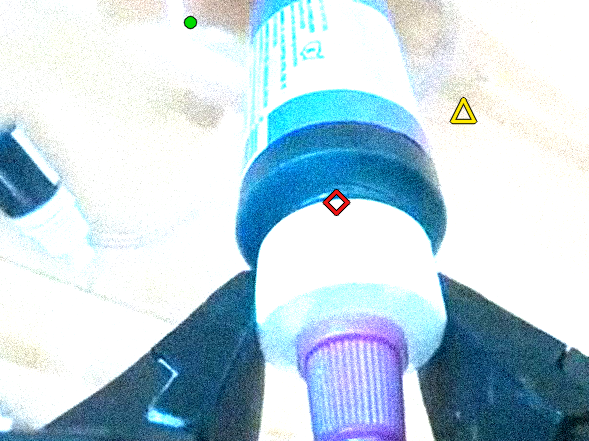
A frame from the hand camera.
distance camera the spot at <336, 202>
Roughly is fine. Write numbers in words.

nine centimetres

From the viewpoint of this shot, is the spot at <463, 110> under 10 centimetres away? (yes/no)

no

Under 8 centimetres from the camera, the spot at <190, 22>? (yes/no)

no

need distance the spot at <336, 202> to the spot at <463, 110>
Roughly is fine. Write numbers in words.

twelve centimetres

